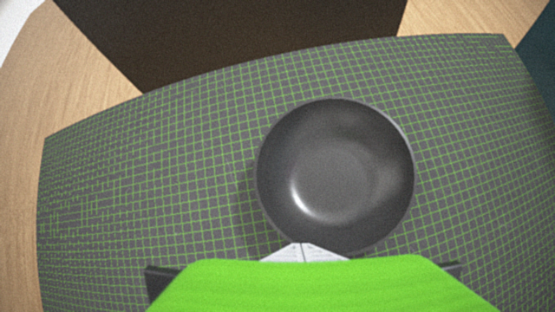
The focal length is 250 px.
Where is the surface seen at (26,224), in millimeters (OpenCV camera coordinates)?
(-1854, 509, 1160)

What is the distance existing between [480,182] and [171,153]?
1.240 ft

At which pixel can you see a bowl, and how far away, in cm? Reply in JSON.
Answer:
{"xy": [335, 175], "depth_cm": 25.5}

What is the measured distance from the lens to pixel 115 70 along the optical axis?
144.0 centimetres

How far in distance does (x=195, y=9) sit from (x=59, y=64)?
2.23 meters

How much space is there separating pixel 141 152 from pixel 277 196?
0.19 metres

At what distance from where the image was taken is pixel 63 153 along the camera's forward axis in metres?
0.33

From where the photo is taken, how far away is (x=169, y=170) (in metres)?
0.29

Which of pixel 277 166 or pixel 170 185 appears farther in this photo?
pixel 170 185

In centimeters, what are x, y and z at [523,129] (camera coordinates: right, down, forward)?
(35.3, -3.8, 24.0)

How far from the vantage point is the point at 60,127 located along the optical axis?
1371 millimetres

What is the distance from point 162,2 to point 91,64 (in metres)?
1.61

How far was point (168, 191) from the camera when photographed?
0.910ft

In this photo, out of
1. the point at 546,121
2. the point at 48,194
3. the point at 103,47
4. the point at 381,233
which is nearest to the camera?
the point at 381,233

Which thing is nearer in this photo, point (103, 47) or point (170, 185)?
point (170, 185)

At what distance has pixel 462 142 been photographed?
0.819 ft

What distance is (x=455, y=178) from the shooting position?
0.781ft

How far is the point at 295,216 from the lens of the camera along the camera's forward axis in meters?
0.24
